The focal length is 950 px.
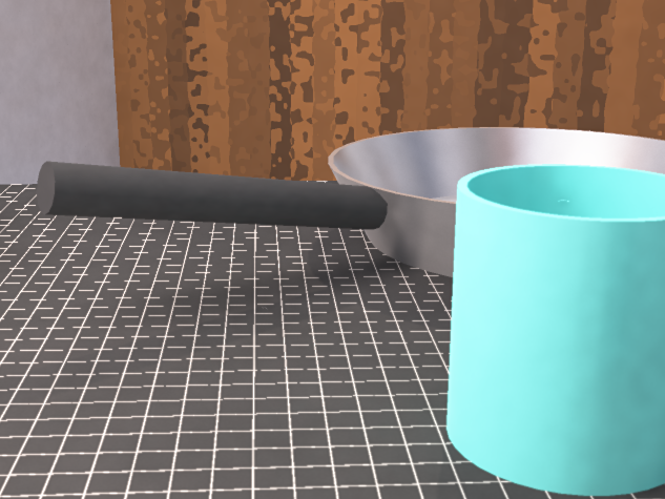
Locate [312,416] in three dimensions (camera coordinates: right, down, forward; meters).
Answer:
(-0.007, 0.059, 0.335)

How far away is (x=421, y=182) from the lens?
2.082ft

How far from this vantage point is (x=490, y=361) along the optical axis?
0.953ft

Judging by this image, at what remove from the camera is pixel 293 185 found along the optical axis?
17.77 inches

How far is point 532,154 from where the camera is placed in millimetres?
654

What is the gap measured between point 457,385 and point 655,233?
0.268 ft

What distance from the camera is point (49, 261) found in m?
0.509

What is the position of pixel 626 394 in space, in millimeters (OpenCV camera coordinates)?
(85, 42, 278)

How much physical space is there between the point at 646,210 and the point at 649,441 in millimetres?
83

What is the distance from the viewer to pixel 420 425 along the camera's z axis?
32.9 cm

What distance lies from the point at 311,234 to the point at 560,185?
9.61 inches

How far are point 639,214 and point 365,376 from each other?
0.387 ft

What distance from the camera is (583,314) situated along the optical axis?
0.890 ft

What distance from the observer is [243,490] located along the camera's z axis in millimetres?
288

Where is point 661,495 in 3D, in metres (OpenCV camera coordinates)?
(0.099, 0.074, 0.288)

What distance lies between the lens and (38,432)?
1.057 ft

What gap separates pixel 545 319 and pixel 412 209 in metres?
0.199

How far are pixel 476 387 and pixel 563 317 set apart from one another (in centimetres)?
4.0
